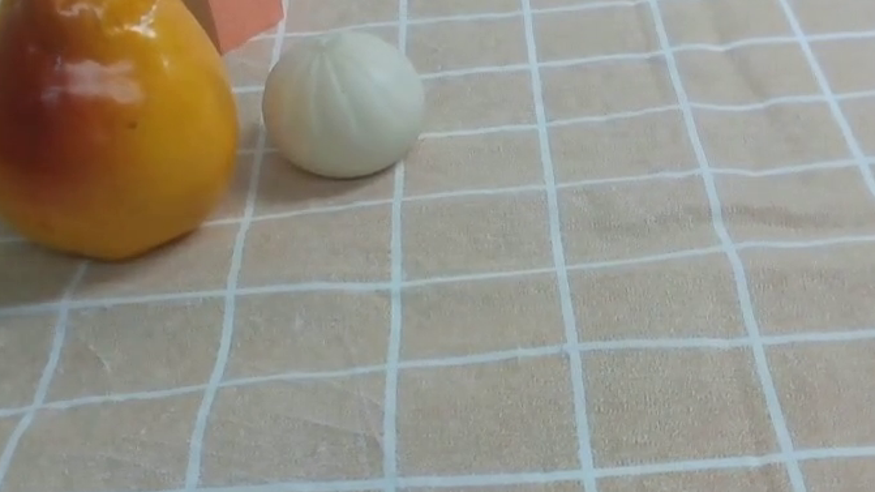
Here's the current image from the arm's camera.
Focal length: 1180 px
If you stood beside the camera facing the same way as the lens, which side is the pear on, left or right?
left

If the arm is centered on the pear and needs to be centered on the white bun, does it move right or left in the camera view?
right

